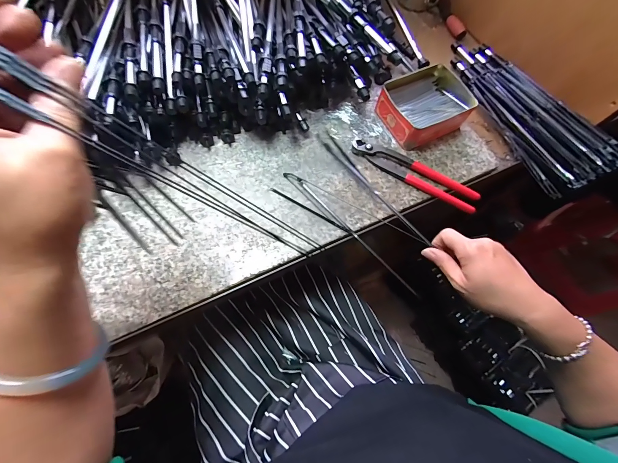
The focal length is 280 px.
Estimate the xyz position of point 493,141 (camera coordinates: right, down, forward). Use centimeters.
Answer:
(32.2, -15.7, 49.6)

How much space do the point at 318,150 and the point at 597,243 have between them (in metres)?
1.221

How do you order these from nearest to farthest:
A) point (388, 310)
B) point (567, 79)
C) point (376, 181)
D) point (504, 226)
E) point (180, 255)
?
1. point (180, 255)
2. point (376, 181)
3. point (567, 79)
4. point (388, 310)
5. point (504, 226)

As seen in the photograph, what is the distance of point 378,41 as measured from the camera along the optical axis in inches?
15.46

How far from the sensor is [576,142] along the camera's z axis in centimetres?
44.2

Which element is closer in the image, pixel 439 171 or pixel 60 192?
pixel 60 192

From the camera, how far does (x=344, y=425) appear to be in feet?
1.003

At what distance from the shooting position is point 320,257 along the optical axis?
1.772 feet

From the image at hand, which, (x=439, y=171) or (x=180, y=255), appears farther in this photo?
(x=439, y=171)

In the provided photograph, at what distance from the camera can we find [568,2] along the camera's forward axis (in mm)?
436

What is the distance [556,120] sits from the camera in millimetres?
456

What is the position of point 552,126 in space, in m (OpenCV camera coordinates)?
(0.388, -0.167, 0.453)

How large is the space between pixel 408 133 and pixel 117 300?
44.8cm

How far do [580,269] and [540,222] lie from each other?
12.64 inches

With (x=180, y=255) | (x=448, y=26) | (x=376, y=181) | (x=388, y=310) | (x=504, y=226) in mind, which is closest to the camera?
(x=180, y=255)

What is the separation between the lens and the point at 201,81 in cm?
38.7

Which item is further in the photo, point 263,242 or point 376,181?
point 376,181

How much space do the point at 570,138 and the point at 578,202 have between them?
725mm

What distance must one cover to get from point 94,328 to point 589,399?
463mm

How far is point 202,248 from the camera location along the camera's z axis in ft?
1.230

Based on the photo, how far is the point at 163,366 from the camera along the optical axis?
2.455ft

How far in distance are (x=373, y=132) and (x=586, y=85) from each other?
1.188ft

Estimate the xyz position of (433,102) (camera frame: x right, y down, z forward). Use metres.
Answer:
(0.199, -0.206, 0.453)
